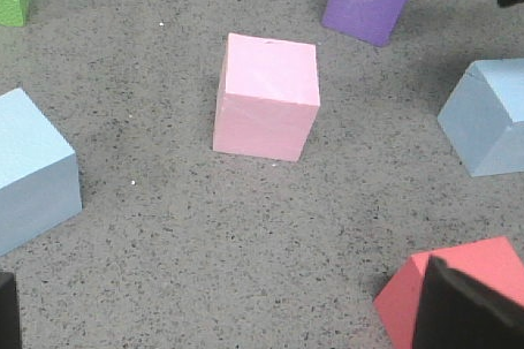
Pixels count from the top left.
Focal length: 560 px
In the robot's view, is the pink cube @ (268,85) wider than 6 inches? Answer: No.
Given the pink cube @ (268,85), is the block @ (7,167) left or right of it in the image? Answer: Left.
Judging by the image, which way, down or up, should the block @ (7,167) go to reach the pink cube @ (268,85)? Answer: Up.
